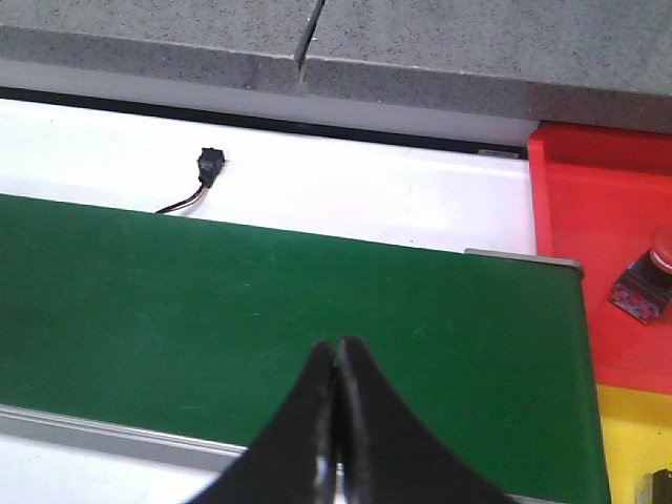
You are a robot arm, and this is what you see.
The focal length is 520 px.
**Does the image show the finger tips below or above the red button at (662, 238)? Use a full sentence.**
In the image, the finger tips are below the red button at (662, 238).

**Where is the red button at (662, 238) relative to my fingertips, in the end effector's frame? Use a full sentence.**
It's 21.9 cm right, 5.3 cm down and 23.7 cm forward in the gripper's frame.

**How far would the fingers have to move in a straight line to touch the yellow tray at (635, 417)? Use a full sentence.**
From the end effector fingertips to the yellow tray at (635, 417) it is 32.0 cm.

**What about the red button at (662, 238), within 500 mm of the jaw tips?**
Yes

